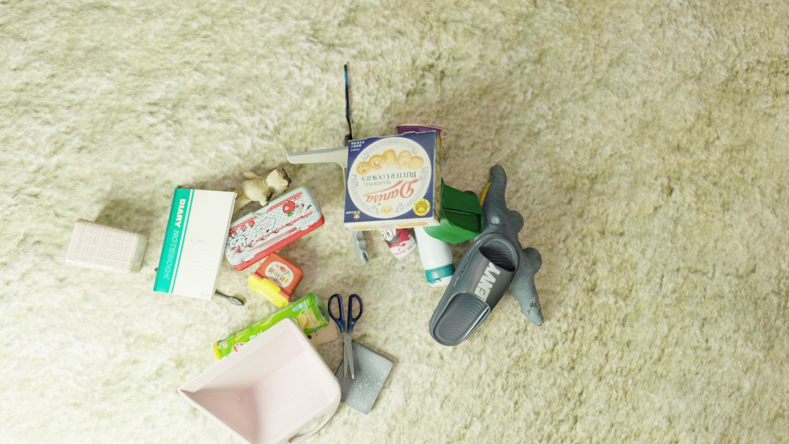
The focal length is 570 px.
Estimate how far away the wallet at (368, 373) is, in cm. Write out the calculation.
Opposite edges: (374, 351), (346, 405)
True size across the view ≈ 12.3 cm
Size in pixels = √((374 - 346)² + (405 - 351)²) = 61 px
Distance = focal length · true size / size in pixels = 570 · 12.3 / 61 = 114.9 cm
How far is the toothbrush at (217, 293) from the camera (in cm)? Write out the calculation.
Opposite edges: (155, 268), (244, 304)
True size across the view ≈ 19.0 cm
Size in pixels = √((244 - 155)² + (304 - 268)²) = 96 px
Distance = focal length · true size / size in pixels = 570 · 19.0 / 96 = 112.8 cm
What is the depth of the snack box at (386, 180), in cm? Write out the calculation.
Opposite edges: (394, 135), (394, 228)
True size across the view ≈ 18.0 cm
Size in pixels = 228 - 135 = 93 px
Distance = focal length · true size / size in pixels = 570 · 18.0 / 93 = 110.3 cm
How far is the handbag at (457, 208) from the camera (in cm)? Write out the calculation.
Opposite edges: (467, 191), (448, 243)
True size across the view ≈ 11.1 cm
Size in pixels = √((467 - 448)² + (243 - 191)²) = 55 px
Distance = focal length · true size / size in pixels = 570 · 11.1 / 55 = 115.0 cm
